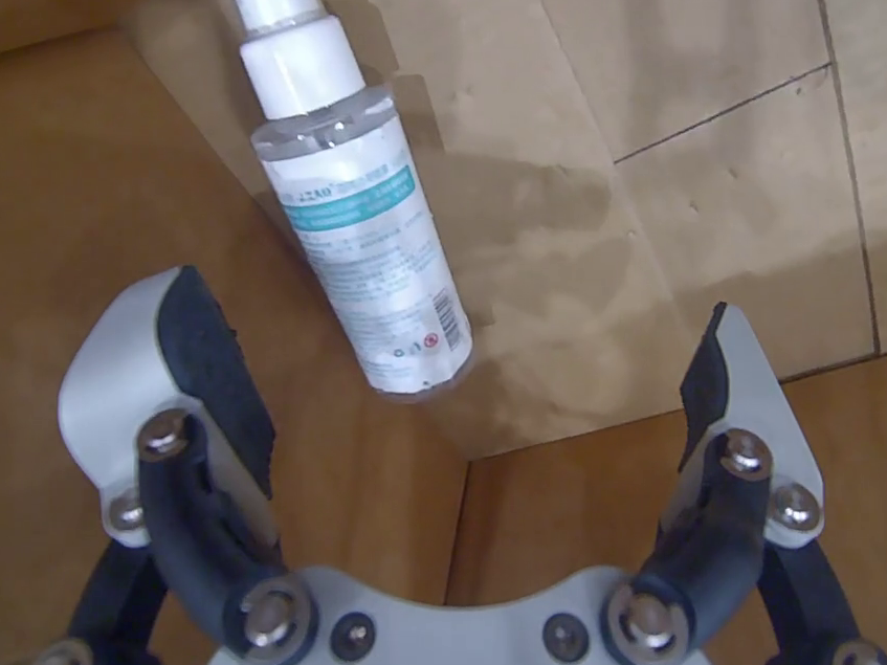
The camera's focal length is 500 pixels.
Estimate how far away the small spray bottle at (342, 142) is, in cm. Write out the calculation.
Actual size: about 3.7 cm
Edges: (265, 169), (400, 123)
Size in the image = sqrt((400 - 265)^2 + (169 - 123)^2) = 143 px
Depth = focal length * actual size / size in the image = 500 * 3.7 / 143 = 12.9 cm
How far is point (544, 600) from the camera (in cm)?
6.3
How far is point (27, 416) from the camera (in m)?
0.10
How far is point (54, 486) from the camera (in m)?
0.10
